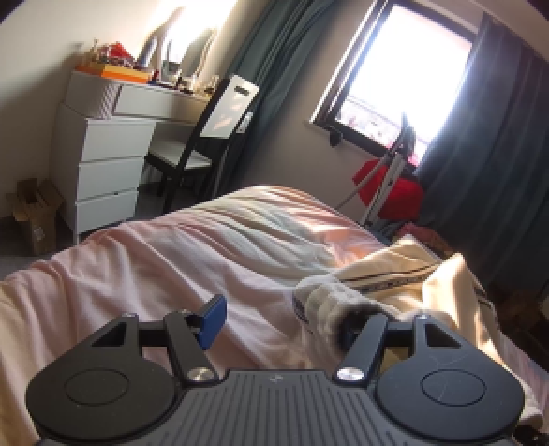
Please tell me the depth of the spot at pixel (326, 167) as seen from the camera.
166 cm
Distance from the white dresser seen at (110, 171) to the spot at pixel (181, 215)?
76 cm
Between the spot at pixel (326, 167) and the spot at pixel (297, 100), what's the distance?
53 cm
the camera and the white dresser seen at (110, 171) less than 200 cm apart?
yes
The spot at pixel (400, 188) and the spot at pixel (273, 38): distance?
136 cm
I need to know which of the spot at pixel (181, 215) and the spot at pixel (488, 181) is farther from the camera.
the spot at pixel (488, 181)
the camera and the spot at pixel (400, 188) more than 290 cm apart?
no
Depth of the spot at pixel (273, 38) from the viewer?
141 cm
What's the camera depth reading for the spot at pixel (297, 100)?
162 cm
